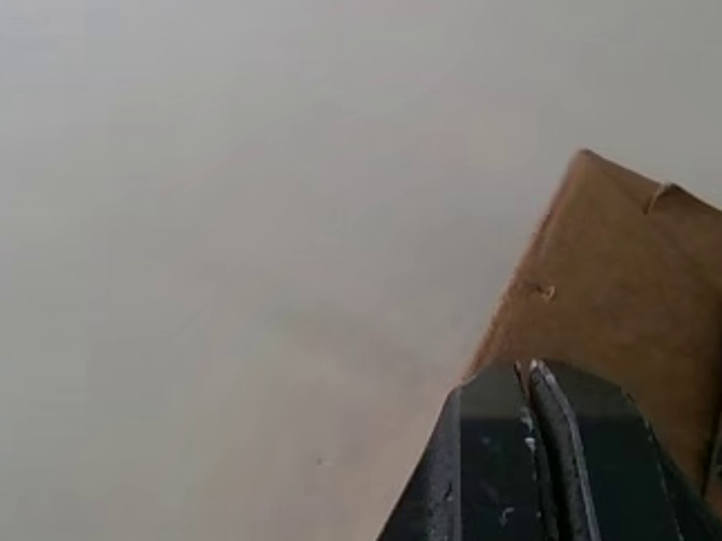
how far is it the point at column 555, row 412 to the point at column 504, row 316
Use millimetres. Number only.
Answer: 40
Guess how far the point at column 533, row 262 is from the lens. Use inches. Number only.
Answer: 5.0
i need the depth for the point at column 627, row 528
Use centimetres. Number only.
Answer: 6.2
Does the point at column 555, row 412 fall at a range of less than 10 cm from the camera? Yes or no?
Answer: yes
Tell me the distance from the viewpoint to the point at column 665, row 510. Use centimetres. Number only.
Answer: 6.4
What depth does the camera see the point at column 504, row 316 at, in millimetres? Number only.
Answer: 117
